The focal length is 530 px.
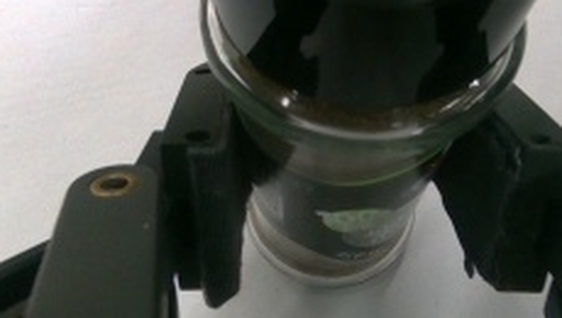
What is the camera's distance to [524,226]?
6.3cm

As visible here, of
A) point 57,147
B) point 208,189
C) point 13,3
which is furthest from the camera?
point 13,3

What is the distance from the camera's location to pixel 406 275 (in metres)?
0.130

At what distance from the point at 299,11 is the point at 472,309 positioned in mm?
105

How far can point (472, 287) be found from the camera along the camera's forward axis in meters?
0.128

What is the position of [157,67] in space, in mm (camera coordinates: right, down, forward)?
(-37, -27, 160)

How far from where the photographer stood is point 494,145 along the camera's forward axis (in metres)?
0.067

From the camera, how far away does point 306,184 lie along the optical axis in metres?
0.071

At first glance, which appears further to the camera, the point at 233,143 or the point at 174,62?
the point at 174,62

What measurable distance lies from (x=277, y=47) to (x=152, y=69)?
118 millimetres

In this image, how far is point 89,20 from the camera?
0.556 feet

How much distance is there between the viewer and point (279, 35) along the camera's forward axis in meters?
0.048

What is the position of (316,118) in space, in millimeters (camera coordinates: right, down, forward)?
(4, -4, 56)

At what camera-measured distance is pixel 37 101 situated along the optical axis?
156 mm

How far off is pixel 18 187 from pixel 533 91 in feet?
0.484

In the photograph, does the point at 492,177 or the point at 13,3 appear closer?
the point at 492,177

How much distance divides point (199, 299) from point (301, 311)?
2.5 centimetres

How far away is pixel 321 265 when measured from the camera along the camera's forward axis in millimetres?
104

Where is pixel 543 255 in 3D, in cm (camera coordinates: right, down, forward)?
(3.2, 1.2, 6.3)

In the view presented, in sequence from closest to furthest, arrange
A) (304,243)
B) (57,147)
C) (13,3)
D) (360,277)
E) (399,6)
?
(399,6) < (304,243) < (360,277) < (57,147) < (13,3)

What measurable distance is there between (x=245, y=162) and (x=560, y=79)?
4.71 inches
